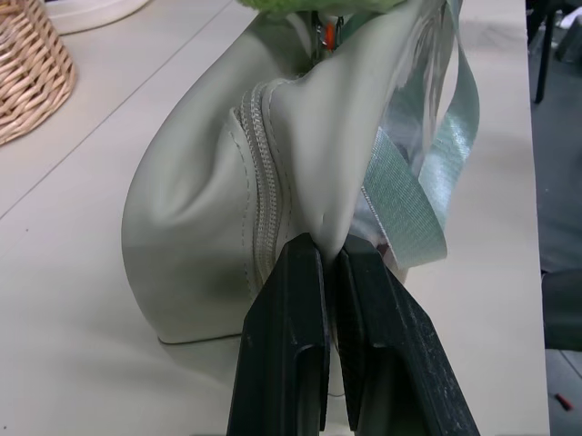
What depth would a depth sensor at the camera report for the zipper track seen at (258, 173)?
around 10.3 cm

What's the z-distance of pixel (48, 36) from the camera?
around 33.6 cm

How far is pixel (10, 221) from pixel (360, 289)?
around 30.2 cm

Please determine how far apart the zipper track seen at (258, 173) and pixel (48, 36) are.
around 36.1 cm

